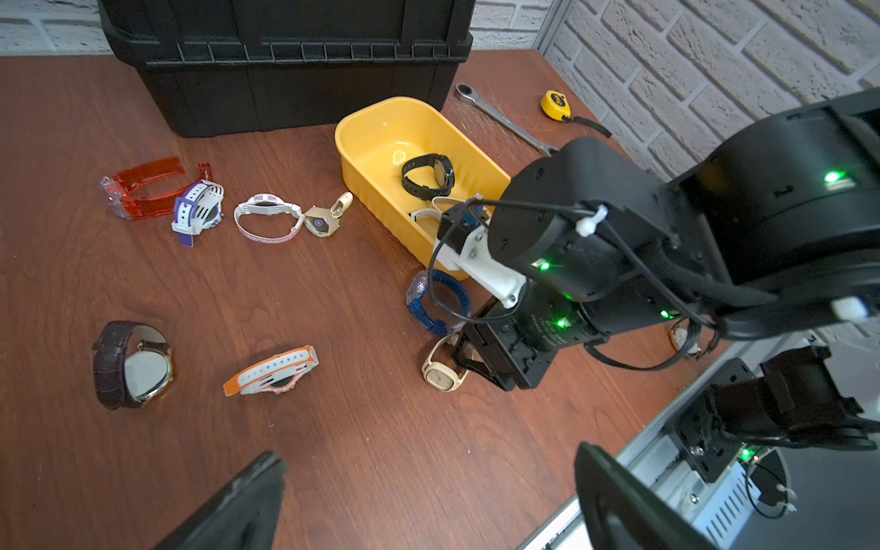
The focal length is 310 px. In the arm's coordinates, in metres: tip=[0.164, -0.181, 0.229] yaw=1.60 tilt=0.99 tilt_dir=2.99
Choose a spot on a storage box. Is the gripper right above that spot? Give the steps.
Storage box: pixel (243, 65)
Where the gripper would land: (371, 458)
Gap right in the image ≈ -0.180 m
Gap up in the image ≈ 0.356 m
Image right, in the arm's axes = (cos(yaw), sin(yaw)) = (cos(1.60), sin(1.60)) = (-0.029, 1.000)
Image up, in the arm's axes = (-sin(yaw), cos(yaw)) = (-1.000, -0.029)
Move = gap right × image right + gap up × image up = -0.180 × (-0.029, 1.000) + 0.356 × (-1.000, -0.029) = (-0.351, -0.190) m
Goal = tip + move = (0.164, -0.181) + (-0.351, -0.190) = (-0.187, -0.371) m
Length of the move = √((-0.351)² + (-0.190)²) = 0.399 m
Lined up (within 0.02 m)? 0.399 ≥ 0.02, so no
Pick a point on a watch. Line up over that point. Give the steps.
Watch: pixel (444, 174)
Where the gripper would land: (371, 458)
Gap right in the image ≈ 0.069 m
Gap up in the image ≈ 0.325 m
Image right, in the arm's axes = (cos(yaw), sin(yaw)) = (cos(1.60), sin(1.60)) = (-0.029, 1.000)
Image up, in the arm's axes = (-sin(yaw), cos(yaw)) = (-1.000, -0.029)
Move = gap right × image right + gap up × image up = 0.069 × (-0.029, 1.000) + 0.325 × (-1.000, -0.029) = (-0.327, 0.060) m
Goal = tip + move = (0.164, -0.181) + (-0.327, 0.060) = (-0.163, -0.121) m
Length of the move = √((-0.327)² + 0.060²) = 0.332 m
Lined up already (within 0.02 m)? 0.332 ≥ 0.02, so no
